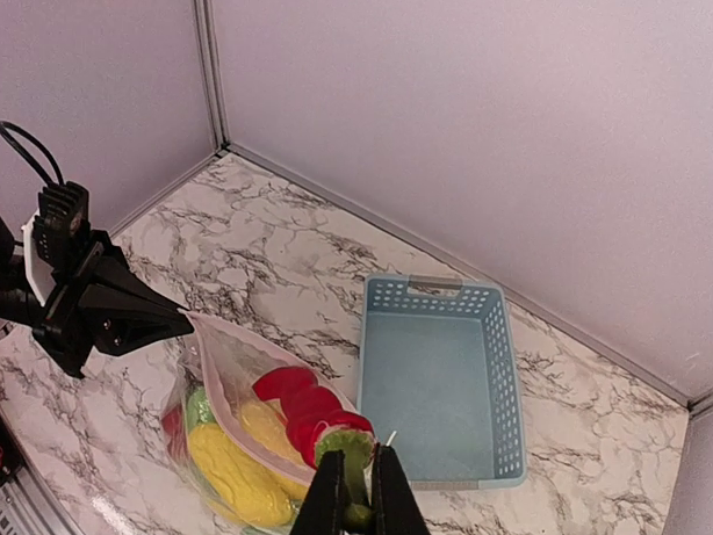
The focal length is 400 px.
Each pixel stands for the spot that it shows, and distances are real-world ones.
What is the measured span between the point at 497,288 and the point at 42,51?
82.2cm

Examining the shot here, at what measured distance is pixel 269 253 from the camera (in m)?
0.690

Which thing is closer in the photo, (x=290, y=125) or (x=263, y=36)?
(x=263, y=36)

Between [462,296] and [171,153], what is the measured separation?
0.685 meters

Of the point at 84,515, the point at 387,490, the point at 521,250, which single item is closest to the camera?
the point at 387,490

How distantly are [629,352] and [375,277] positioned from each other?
0.492 metres

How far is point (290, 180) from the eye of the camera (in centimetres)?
81.1

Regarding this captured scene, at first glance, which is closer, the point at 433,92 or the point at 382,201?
the point at 433,92

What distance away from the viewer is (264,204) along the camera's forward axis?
0.762 meters

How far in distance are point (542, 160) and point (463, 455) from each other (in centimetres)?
42.2

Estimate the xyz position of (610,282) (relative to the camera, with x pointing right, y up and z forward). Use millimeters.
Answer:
(407, -25, 554)

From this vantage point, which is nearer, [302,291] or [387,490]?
[387,490]

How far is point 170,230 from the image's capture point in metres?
0.706

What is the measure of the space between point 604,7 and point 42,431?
3.092 feet

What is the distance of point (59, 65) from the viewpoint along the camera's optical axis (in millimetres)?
480

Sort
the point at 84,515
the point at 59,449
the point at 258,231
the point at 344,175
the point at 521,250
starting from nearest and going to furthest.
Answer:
1. the point at 84,515
2. the point at 59,449
3. the point at 521,250
4. the point at 258,231
5. the point at 344,175

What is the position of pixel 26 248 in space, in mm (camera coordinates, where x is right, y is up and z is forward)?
(-201, 11, 185)

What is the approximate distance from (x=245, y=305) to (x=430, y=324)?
29.5 centimetres

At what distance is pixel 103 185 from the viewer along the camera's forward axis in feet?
2.249

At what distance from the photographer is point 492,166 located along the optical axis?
22.28 inches

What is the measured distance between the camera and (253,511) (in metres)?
0.294

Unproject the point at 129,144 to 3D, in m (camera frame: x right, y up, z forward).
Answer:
(-0.461, 0.250, 0.698)

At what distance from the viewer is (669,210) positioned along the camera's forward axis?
0.422 meters
